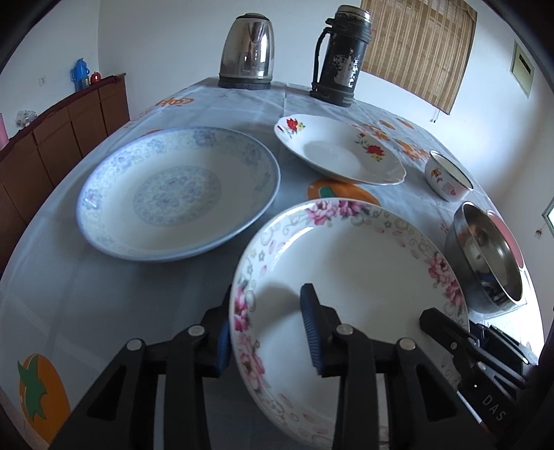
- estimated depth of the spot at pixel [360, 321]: 13 centimeters.
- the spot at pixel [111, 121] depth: 146 centimeters.
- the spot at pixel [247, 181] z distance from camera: 19 centimeters.
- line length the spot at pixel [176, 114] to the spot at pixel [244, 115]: 13 centimeters.
